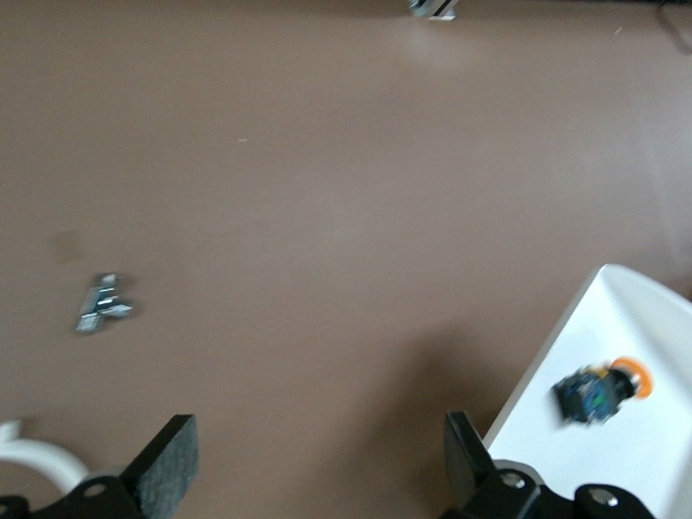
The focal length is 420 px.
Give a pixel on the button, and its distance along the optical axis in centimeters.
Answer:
[600,390], 36.3 centimeters

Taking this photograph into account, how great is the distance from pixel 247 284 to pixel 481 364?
0.35 m

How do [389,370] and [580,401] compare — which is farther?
[389,370]

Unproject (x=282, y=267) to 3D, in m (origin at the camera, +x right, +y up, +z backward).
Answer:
(-0.080, -0.004, -0.503)

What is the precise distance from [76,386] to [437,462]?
437 mm

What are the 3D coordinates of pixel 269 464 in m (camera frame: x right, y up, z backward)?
(-0.090, -0.227, -0.471)

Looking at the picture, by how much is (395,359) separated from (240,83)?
39.5cm

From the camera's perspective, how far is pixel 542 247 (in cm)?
67.3

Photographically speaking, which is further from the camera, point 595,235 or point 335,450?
point 595,235

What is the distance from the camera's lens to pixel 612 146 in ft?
2.52

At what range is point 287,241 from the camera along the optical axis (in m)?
0.51

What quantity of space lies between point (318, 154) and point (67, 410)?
0.39 meters

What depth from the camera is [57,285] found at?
0.41 m

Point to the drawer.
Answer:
[561, 454]

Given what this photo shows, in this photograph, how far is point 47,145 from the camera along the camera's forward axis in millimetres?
420

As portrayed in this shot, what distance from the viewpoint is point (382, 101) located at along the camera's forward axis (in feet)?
1.91

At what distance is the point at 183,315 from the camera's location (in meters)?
0.45

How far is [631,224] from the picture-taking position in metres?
0.77

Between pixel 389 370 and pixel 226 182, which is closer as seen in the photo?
pixel 226 182
